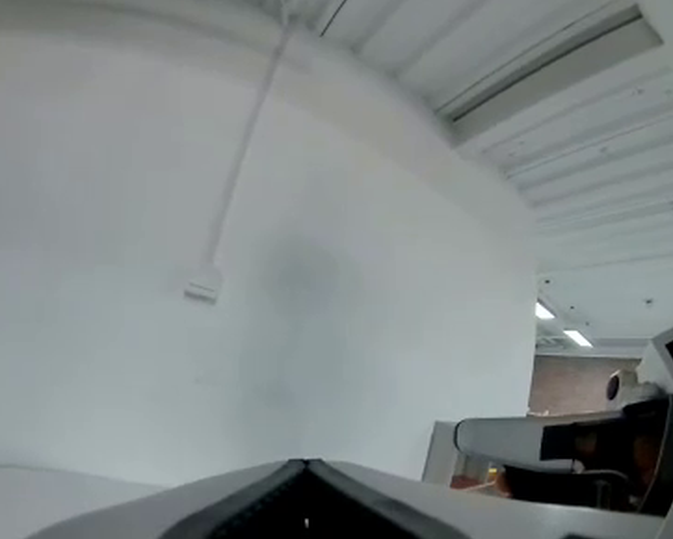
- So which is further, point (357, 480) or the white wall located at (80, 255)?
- the white wall located at (80, 255)
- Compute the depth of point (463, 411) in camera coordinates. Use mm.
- 1048 millimetres
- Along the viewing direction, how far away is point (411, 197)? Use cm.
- 103.9 centimetres
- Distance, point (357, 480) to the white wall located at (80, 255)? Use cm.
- 71.8 centimetres
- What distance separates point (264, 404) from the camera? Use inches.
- 25.7 inches
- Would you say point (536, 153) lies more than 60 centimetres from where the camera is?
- yes
